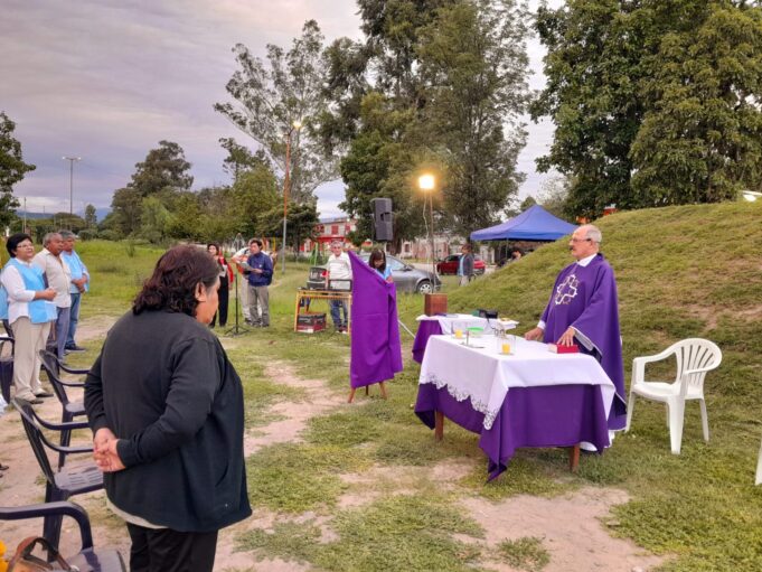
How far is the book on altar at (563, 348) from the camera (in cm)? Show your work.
Endpoints: (548, 349), (579, 349)
True span: about 23.5 cm
Apparent span = 579 - 548 = 31 px
Focal length: about 580 px
Distance = focal length * true span / apparent span = 580 * 23.5 / 31 = 439.7 cm
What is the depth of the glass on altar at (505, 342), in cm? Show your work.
Endpoints: (504, 329), (504, 355)
True span: about 20.6 cm
Apparent span = 355 - 329 = 26 px
Distance = focal length * true span / apparent span = 580 * 20.6 / 26 = 459.5 cm
